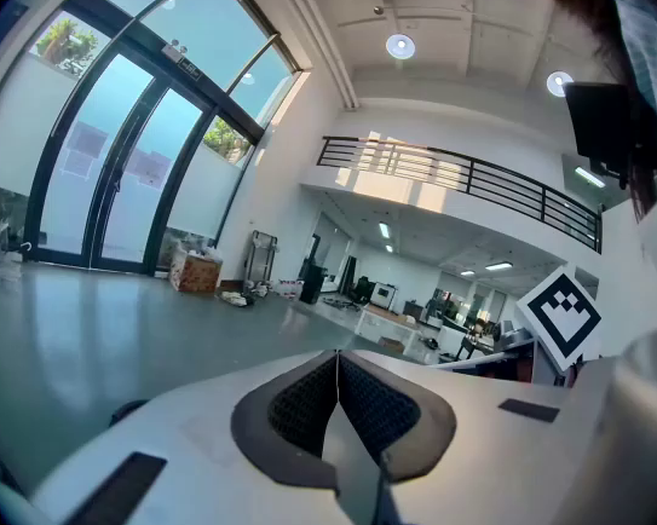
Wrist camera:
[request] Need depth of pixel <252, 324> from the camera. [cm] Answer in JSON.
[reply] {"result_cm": 204.3}
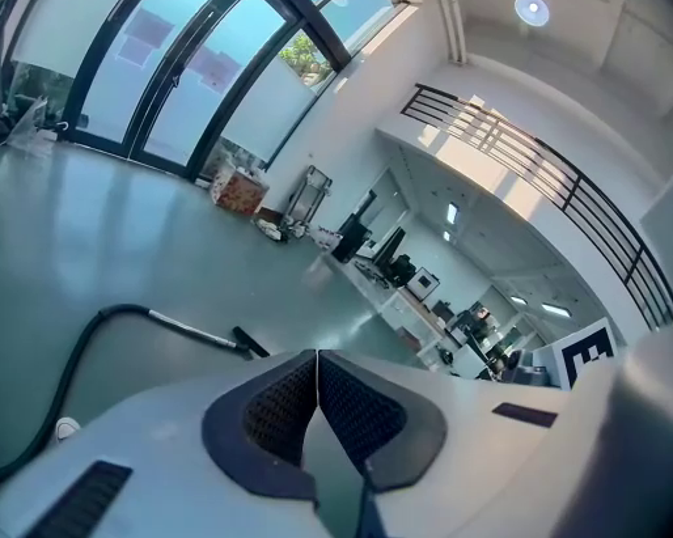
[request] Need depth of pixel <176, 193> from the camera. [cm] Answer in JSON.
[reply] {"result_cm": 159.9}
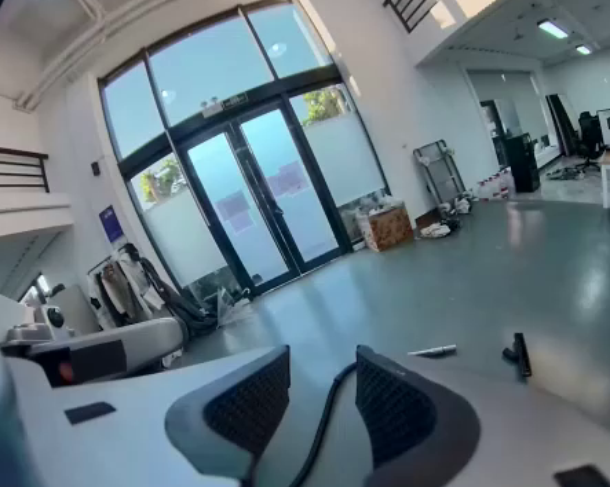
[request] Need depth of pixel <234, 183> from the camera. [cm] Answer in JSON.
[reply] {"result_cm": 272.5}
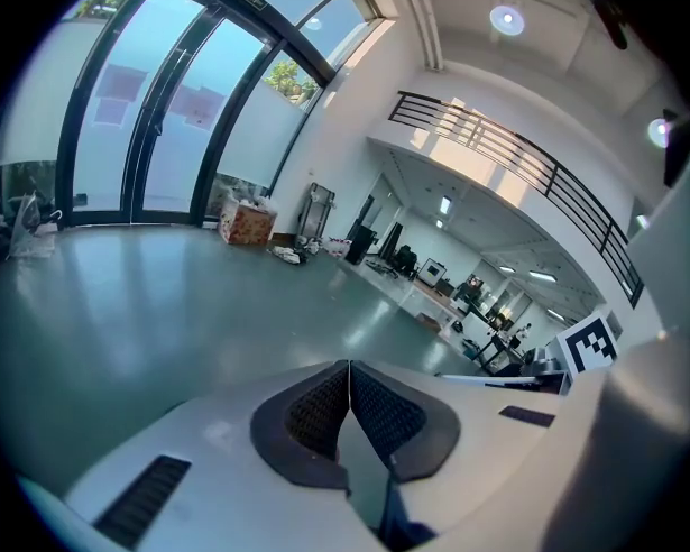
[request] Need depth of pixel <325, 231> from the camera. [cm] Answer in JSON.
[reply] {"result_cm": 351.4}
